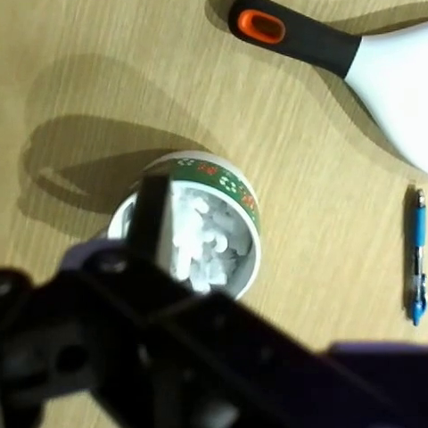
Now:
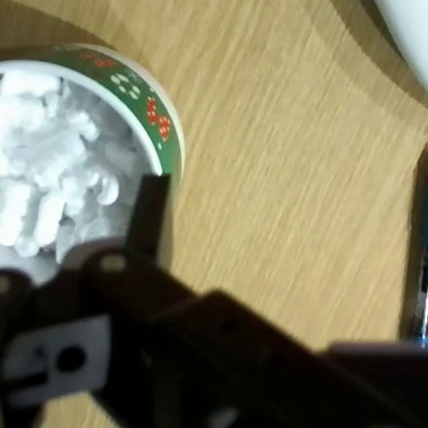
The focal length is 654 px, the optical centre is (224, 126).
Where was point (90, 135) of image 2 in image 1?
[203, 209]
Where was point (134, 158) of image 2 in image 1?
[233, 221]
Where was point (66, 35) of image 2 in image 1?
[171, 141]
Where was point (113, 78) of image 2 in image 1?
[220, 181]
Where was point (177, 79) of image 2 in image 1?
[246, 161]
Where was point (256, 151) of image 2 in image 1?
[300, 199]
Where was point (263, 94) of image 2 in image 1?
[302, 164]
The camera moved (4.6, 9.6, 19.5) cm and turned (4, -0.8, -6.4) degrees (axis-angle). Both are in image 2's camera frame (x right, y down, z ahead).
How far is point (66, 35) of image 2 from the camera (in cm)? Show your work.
In image 1: (171, 141)
Lens distortion: small
Without the rotation = (171, 141) rotated by (-4, 0.8, 6.4) degrees = (176, 181)
Shift in y = 181 - 35 = 146 px
Pixels from centre = 181 - 126 = 55 px
Depth = (focal length * move down - pixels from centre * move ahead) / shift = (654 * 9.6 - 55 * 19.5) / 146 = (6278.4 - 1072.5) / 146 = 5205.9 / 146 = 35.7 cm
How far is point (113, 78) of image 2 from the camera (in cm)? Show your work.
In image 1: (220, 181)
Lens distortion: small
Without the rotation = (220, 181) rotated by (-4, 0.8, 6.4) degrees = (220, 227)
Shift in y = 227 - 78 = 149 px
Pixels from centre = 227 - 126 = 101 px
Depth = (focal length * move down - pixels from centre * move ahead) / shift = (654 * 9.6 - 101 * 19.5) / 149 = (6278.4 - 1969.5) / 149 = 4308.9 / 149 = 28.9 cm
